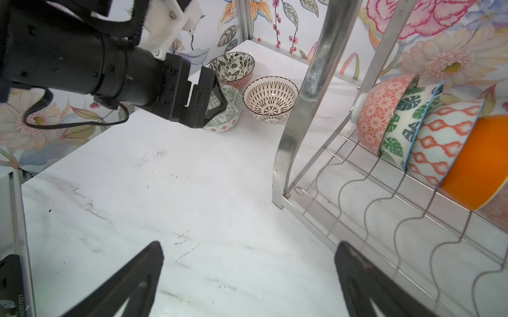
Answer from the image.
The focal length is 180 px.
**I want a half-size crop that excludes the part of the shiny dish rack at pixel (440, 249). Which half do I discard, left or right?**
Right

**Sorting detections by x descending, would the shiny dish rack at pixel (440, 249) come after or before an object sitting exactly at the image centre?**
Before

